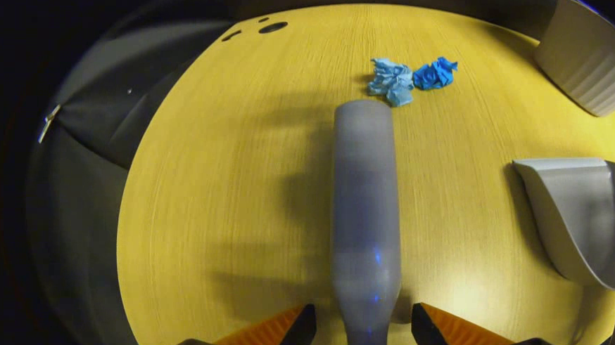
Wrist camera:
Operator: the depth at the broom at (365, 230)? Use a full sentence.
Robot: From the lens, the broom at (365, 230) is about 107 millimetres away.
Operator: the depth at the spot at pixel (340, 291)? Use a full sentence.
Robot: From the lens, the spot at pixel (340, 291) is about 100 millimetres away.
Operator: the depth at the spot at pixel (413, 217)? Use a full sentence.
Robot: From the lens, the spot at pixel (413, 217) is about 144 millimetres away.
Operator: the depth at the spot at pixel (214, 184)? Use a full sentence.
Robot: From the lens, the spot at pixel (214, 184) is about 197 millimetres away.
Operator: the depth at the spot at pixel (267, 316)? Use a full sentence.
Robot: From the lens, the spot at pixel (267, 316) is about 139 millimetres away.
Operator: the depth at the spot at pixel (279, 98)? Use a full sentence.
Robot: From the lens, the spot at pixel (279, 98) is about 220 millimetres away.
